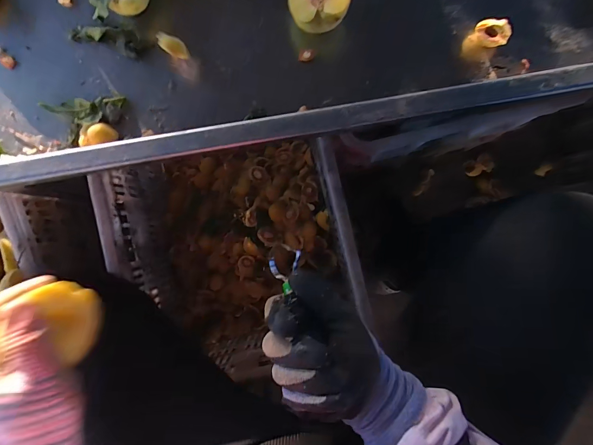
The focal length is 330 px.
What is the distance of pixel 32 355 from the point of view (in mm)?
226

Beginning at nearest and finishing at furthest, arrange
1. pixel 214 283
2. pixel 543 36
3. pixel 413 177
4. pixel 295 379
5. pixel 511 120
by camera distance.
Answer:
pixel 295 379 → pixel 543 36 → pixel 511 120 → pixel 214 283 → pixel 413 177

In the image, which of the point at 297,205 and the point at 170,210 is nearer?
the point at 297,205

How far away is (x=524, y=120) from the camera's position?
1.706 ft

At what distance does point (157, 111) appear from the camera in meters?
0.359

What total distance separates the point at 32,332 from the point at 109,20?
0.329m

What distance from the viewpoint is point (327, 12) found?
1.066 ft

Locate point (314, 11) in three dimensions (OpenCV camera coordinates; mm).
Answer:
(18, -209, 327)

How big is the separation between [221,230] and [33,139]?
0.332 meters

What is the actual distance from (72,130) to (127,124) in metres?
0.059

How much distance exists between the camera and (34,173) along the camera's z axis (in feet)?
1.020

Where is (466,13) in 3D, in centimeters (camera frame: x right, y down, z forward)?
(18.3, -22.5, 35.6)

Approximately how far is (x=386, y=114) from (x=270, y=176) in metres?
0.351

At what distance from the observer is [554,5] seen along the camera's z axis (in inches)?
13.95

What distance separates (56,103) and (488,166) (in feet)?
2.555

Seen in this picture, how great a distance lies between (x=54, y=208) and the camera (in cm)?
60.3

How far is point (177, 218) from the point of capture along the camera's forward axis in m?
0.660

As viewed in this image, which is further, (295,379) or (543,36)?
(543,36)

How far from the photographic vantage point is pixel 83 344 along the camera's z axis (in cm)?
27.0

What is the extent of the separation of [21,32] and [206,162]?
1.124 feet

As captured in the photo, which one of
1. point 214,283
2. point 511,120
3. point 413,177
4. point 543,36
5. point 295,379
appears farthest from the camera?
point 413,177

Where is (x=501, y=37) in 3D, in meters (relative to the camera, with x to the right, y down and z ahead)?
(0.211, -0.191, 0.340)

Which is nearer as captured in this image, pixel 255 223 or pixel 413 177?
pixel 255 223
